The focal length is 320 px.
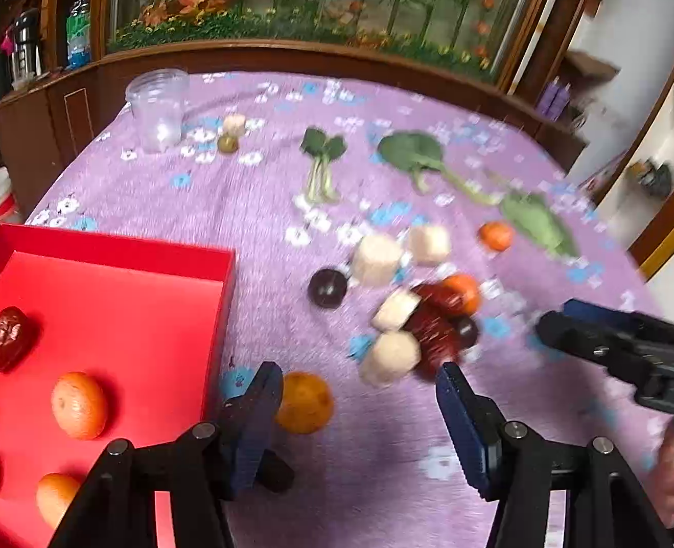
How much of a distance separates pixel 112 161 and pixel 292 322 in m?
0.296

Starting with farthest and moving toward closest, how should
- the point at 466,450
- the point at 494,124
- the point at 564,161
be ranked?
1. the point at 564,161
2. the point at 494,124
3. the point at 466,450

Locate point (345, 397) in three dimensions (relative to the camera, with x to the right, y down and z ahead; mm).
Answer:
(4, 73, 177)

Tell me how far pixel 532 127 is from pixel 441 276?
1.475 m

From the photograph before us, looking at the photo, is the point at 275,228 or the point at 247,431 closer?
the point at 247,431

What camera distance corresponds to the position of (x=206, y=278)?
20.7cm

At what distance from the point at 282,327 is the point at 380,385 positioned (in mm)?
72

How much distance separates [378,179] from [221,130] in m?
0.213

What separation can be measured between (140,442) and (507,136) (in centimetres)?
78.7

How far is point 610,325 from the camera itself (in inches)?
5.65

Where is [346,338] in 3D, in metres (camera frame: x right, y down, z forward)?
(0.006, 0.042, 0.204)

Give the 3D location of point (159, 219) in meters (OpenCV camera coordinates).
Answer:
(-0.156, -0.049, 0.241)

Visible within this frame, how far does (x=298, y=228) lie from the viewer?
26.2 centimetres

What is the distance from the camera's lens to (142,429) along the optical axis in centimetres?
13.4

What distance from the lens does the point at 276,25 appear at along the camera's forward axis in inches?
36.84

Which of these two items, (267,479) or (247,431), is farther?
(267,479)

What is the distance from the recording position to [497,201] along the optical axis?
36.8 centimetres

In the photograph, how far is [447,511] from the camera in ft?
0.442

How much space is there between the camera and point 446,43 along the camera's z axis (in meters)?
1.066

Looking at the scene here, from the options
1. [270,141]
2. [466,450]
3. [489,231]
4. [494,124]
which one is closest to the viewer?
[466,450]

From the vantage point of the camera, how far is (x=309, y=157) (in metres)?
0.343

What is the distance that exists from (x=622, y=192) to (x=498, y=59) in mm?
858

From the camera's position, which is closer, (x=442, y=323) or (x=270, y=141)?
(x=442, y=323)
